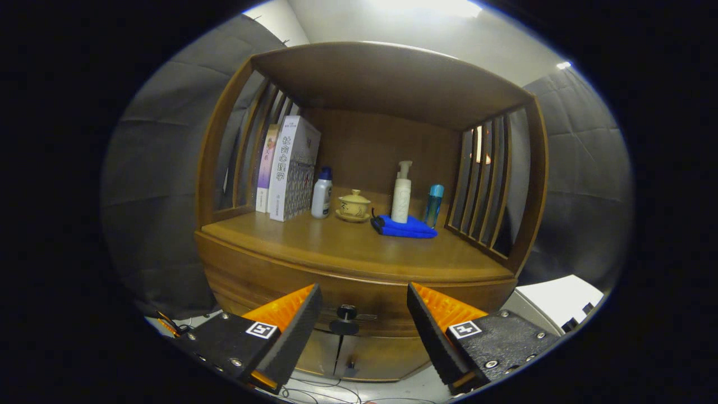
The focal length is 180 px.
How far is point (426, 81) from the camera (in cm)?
25.8
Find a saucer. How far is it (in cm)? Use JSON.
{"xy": [352, 219], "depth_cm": 45.0}
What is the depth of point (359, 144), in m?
0.525
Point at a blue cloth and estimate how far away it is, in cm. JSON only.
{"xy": [412, 229], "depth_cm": 40.1}
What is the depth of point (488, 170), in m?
0.357
